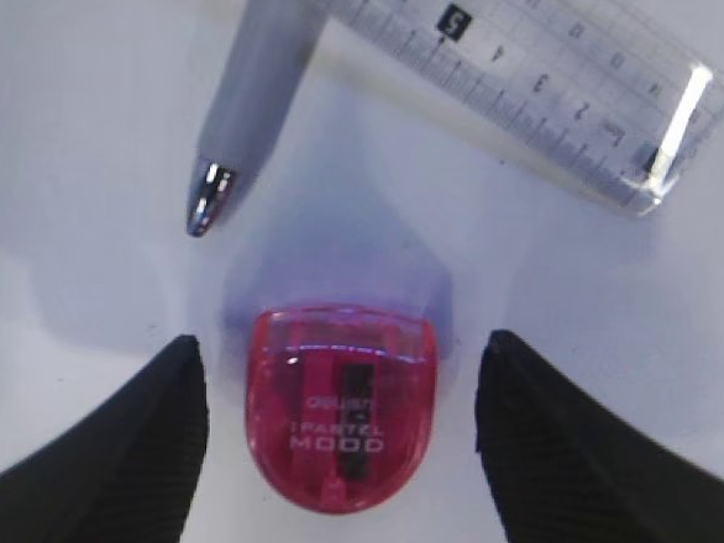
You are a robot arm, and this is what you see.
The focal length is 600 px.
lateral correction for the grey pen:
left
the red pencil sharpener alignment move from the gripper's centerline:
right: 1mm, then down: 6mm
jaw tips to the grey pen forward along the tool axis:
10mm
